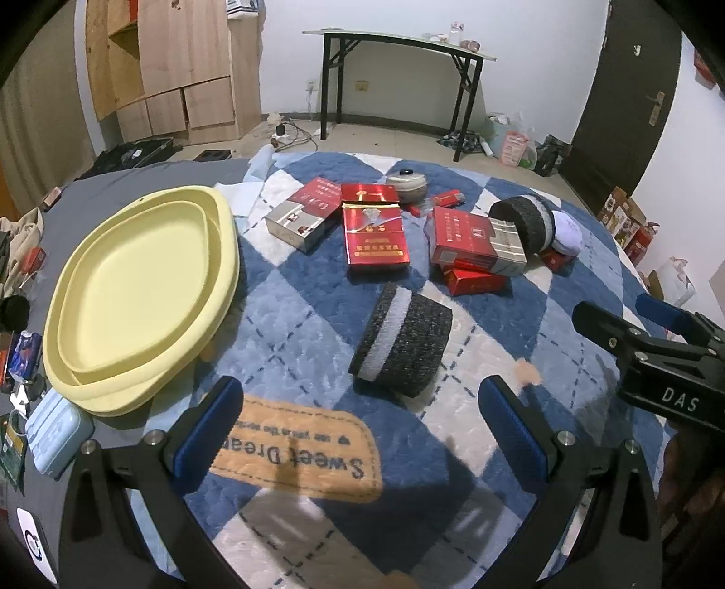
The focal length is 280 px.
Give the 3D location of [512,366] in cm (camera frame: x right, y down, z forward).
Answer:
(13.5, 5.9, 21.0)

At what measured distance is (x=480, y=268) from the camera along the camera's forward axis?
0.231 metres

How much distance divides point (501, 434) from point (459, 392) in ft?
0.401

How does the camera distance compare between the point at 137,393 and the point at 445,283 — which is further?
the point at 445,283

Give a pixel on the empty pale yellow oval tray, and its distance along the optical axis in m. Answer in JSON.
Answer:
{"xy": [136, 290], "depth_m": 0.239}

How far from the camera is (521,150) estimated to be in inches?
60.46

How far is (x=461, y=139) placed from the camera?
1.394 metres

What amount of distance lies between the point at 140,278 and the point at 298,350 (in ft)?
0.700

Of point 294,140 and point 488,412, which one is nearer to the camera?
point 488,412

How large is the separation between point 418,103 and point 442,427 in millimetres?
2099

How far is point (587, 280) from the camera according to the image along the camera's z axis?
0.269 metres

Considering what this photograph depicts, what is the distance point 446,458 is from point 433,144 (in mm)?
1938

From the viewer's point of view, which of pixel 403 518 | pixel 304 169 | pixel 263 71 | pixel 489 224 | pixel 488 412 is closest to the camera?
pixel 488 412

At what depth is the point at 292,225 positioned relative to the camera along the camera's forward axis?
0.258 m

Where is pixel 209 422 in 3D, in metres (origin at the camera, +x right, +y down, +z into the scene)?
(-0.048, 0.040, 0.075)

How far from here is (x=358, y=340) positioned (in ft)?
0.733

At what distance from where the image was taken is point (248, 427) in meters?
0.179

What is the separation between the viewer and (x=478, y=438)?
7.02 inches
